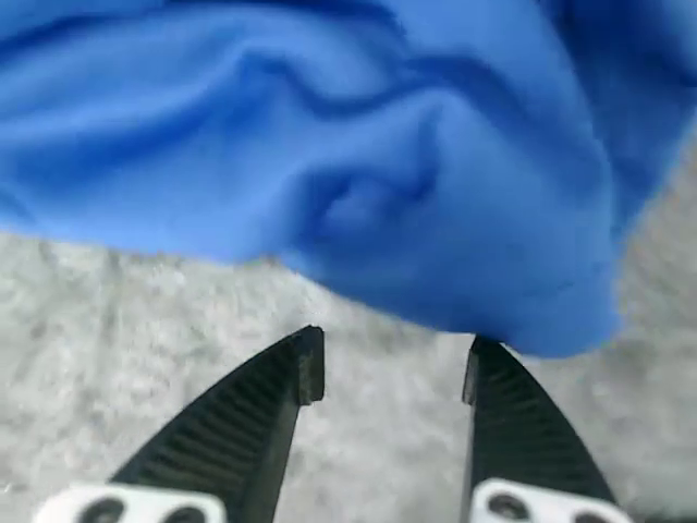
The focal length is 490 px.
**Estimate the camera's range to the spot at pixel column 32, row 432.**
approx. 16.6 cm

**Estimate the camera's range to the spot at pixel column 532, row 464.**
approx. 8.5 cm

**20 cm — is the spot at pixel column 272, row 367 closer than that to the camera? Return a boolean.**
true

